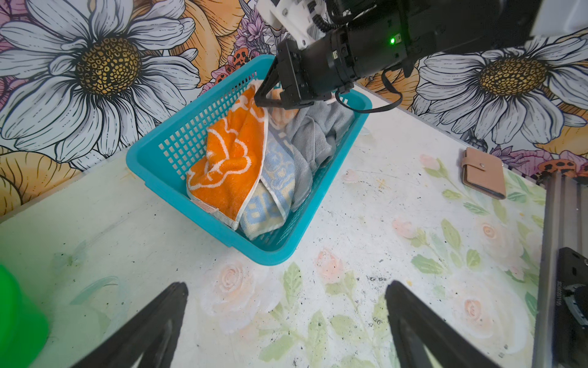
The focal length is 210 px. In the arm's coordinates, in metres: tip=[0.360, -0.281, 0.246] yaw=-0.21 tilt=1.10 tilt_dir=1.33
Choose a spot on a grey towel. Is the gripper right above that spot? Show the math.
Grey towel: at (311, 133)
Spot straight below the gripper: (274, 326)
Error right in the picture ≈ 0.060 m
Error up in the picture ≈ 0.269 m
Picture right, in the arm's axes = (cos(yaw), sin(yaw)) = (cos(-0.21), sin(-0.21)) = (0.978, -0.208)
Picture up, in the arm's axes = (-sin(yaw), cos(yaw)) = (0.208, 0.978)
Move = error right × picture right + error up × picture up = 0.060 × (0.978, -0.208) + 0.269 × (0.208, 0.978) = (0.115, 0.251) m
Goal = tip + move = (0.360, -0.281) + (0.115, 0.251) = (0.475, -0.030) m
Length of the move = √(0.115² + 0.251²) = 0.276 m
Lined up (within 0.02 m)? 0.276 ≥ 0.02, so no
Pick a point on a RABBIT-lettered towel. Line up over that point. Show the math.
RABBIT-lettered towel: at (273, 178)
Spot straight below the gripper: (274, 326)
Error right in the picture ≈ -0.007 m
Error up in the picture ≈ 0.183 m
Picture right, in the arm's axes = (cos(yaw), sin(yaw)) = (cos(-0.21), sin(-0.21)) = (0.978, -0.208)
Picture up, in the arm's axes = (-sin(yaw), cos(yaw)) = (0.208, 0.978)
Move = error right × picture right + error up × picture up = -0.007 × (0.978, -0.208) + 0.183 × (0.208, 0.978) = (0.031, 0.180) m
Goal = tip + move = (0.360, -0.281) + (0.031, 0.180) = (0.391, -0.101) m
Length of the move = √(0.031² + 0.180²) = 0.183 m
Lined up already (within 0.02 m)? 0.183 ≥ 0.02, so no
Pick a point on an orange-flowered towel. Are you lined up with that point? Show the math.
Orange-flowered towel: at (229, 166)
Spot straight below the gripper: (274, 326)
Error right in the picture ≈ -0.079 m
Error up in the picture ≈ 0.200 m
Picture right, in the arm's axes = (cos(yaw), sin(yaw)) = (cos(-0.21), sin(-0.21)) = (0.978, -0.208)
Picture up, in the arm's axes = (-sin(yaw), cos(yaw)) = (0.208, 0.978)
Move = error right × picture right + error up × picture up = -0.079 × (0.978, -0.208) + 0.200 × (0.208, 0.978) = (-0.036, 0.212) m
Goal = tip + move = (0.360, -0.281) + (-0.036, 0.212) = (0.324, -0.069) m
Length of the move = √((-0.036)² + 0.212²) = 0.215 m
Lined up (within 0.02 m)? 0.215 ≥ 0.02, so no
